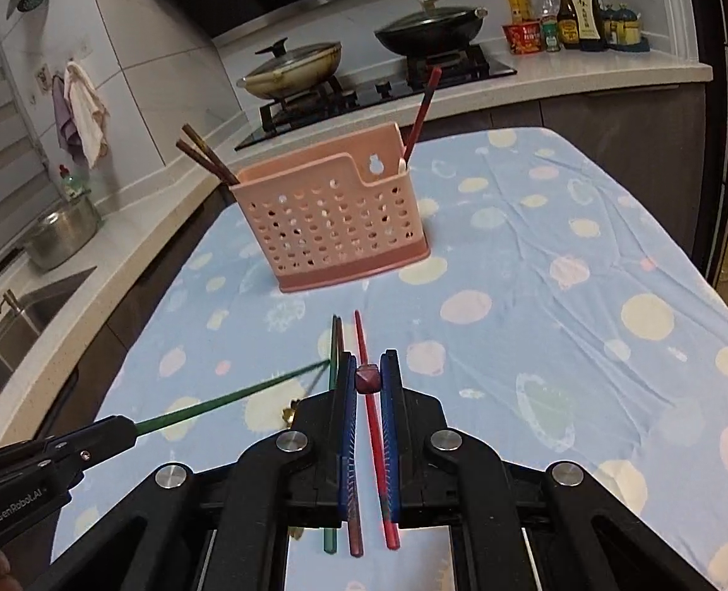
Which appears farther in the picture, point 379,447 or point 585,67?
point 585,67

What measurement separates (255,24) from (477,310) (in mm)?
1292

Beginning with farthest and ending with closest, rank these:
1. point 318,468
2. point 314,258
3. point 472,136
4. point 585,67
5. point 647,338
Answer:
point 585,67 > point 472,136 > point 314,258 > point 647,338 > point 318,468

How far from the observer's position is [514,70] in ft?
2.531

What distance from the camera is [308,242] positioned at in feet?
1.379

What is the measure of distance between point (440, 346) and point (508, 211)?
222 mm

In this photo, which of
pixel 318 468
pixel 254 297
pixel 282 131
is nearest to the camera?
pixel 318 468

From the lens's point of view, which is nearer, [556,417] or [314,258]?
[556,417]

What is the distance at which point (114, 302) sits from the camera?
0.556 meters

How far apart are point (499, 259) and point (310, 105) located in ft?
2.904

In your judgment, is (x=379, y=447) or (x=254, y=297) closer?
(x=379, y=447)

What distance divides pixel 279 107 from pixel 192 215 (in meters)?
0.526

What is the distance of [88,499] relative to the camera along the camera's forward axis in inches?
11.40

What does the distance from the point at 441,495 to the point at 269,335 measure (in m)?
0.362

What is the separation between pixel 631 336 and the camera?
0.265 meters

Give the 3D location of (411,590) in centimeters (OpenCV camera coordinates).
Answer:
(2.7, 17.8, 18.5)

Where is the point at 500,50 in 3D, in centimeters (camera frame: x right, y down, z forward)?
(46.6, -82.9, 108.5)

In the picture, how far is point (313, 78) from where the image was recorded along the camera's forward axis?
96.3 centimetres

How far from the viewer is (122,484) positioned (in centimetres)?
29.8

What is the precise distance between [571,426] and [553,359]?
0.205ft

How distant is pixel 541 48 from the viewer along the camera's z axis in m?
0.960

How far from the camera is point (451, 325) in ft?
1.134

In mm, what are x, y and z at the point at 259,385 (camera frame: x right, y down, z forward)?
(-98, 86, 357)
